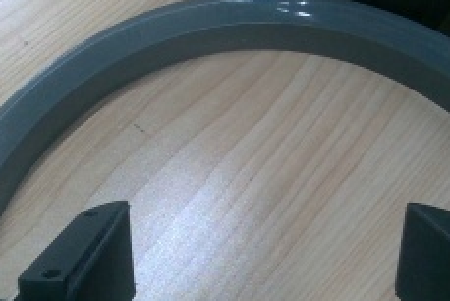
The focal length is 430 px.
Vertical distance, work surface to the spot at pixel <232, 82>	0 mm
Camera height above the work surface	160 mm
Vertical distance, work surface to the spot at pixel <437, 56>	16 mm
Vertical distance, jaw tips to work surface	51 mm
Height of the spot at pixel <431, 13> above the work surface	22 mm
